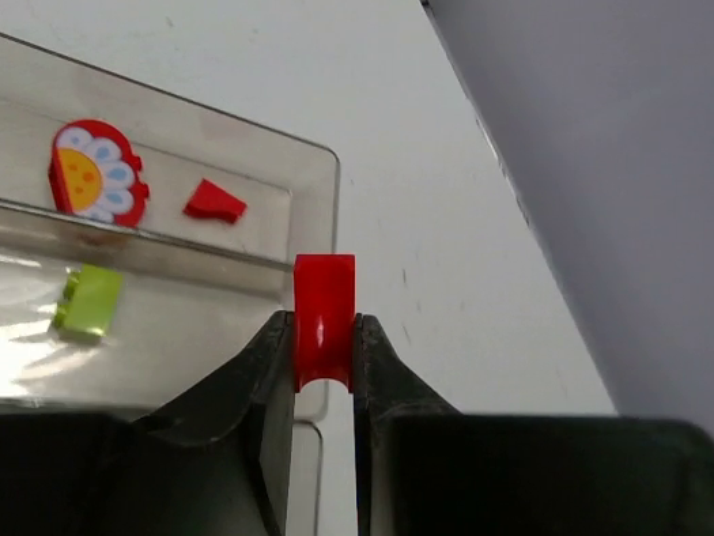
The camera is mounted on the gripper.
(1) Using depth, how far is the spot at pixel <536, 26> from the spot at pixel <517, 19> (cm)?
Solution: A string stretched from the spot at pixel <536, 26> to the spot at pixel <517, 19> would measure 2.1 cm.
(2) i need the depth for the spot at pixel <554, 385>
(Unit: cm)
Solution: The spot at pixel <554, 385> sits 47.0 cm from the camera.
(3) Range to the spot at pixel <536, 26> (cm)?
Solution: The estimated depth of the spot at pixel <536, 26> from the camera is 49.1 cm.
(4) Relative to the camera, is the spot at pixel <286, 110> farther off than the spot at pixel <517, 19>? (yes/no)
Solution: No
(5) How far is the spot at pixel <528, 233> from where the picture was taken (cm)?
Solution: Looking through the camera, the spot at pixel <528, 233> is about 50.2 cm away.
